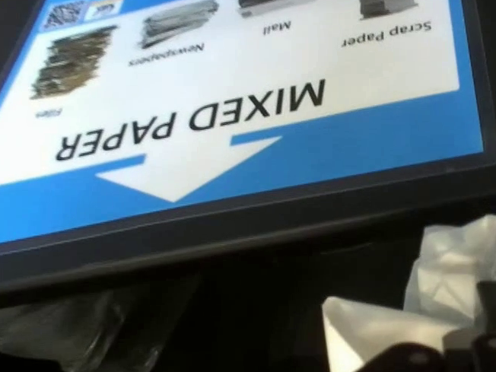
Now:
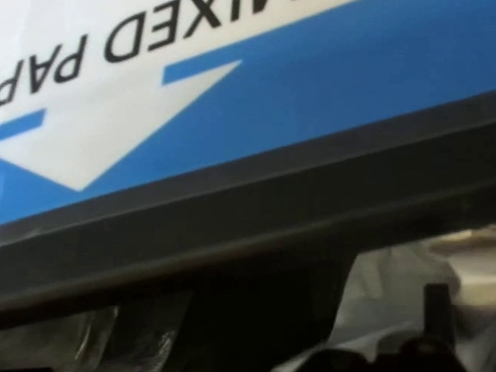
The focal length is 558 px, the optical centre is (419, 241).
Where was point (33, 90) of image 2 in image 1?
[135, 142]
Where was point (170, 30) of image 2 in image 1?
[235, 115]
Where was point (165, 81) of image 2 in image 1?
[232, 144]
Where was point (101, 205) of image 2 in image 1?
[188, 210]
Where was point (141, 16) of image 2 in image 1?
[215, 105]
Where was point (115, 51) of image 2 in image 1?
[197, 124]
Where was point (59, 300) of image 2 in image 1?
[152, 265]
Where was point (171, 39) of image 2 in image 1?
[236, 120]
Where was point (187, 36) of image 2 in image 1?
[247, 119]
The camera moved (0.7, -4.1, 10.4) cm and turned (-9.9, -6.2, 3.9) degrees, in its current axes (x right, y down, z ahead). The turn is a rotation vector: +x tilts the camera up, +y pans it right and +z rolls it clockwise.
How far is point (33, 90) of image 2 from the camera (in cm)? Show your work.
In image 1: (135, 142)
Lens distortion: small
Without the rotation = (135, 142) rotated by (9.9, 6.2, -3.9) degrees = (188, 64)
Shift in x = 188 - 33 = 155 px
Pixels from centre = 188 - 419 = -231 px
Depth = (focal length × move right - pixels from centre × move ahead) / shift = (558 × 0.7 - (-231) × 10.4) / 155 = (390.6 - (-2402.4)) / 155 = 2793 / 155 = 18.0 cm
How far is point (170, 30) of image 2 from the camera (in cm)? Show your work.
In image 1: (235, 115)
Lens distortion: small
Without the rotation = (235, 115) rotated by (9.9, 6.2, -3.9) degrees = (281, 26)
Shift in x = 281 - 170 = 111 px
Pixels from centre = 281 - 419 = -138 px
Depth = (focal length × move right - pixels from centre × move ahead) / shift = (558 × 0.7 - (-138) × 10.4) / 111 = (390.6 - (-1435.2)) / 111 = 1825.8 / 111 = 16.4 cm
